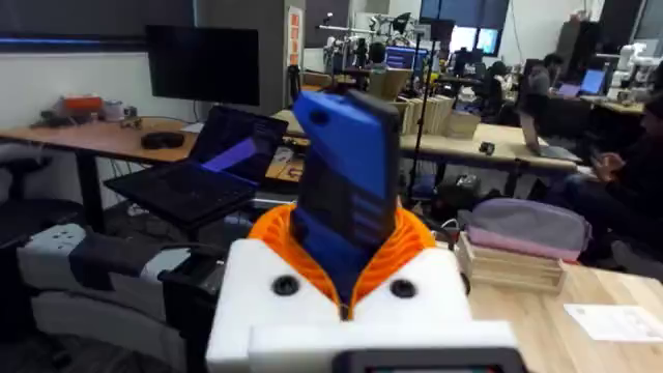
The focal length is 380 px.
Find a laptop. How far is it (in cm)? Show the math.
Pixel: (192, 190)
Opposite edges: (150, 210), (280, 120)
Apparent span = sqrt((280 - 150)^2 + (210 - 120)^2) = 158 px
True span: about 41.3 cm
Depth = focal length * true span / apparent span = 380 * 41.3 / 158 = 99.3 cm
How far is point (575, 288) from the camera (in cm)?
76.6
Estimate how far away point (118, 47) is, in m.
2.193
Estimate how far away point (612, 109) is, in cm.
319.6
